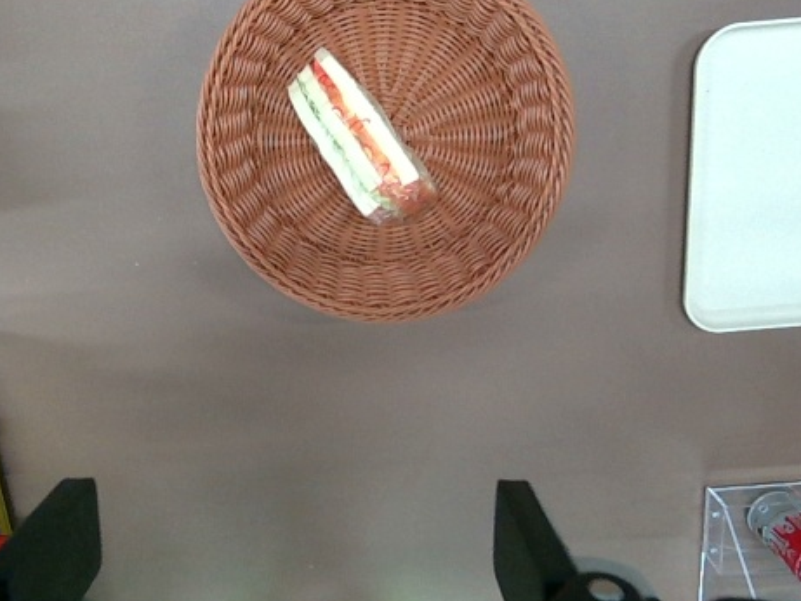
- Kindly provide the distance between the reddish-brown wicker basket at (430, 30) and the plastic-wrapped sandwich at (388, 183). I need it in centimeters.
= 15.9
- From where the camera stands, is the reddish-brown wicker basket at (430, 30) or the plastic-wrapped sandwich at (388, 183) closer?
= plastic-wrapped sandwich
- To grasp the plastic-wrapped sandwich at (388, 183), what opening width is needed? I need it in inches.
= 2.0
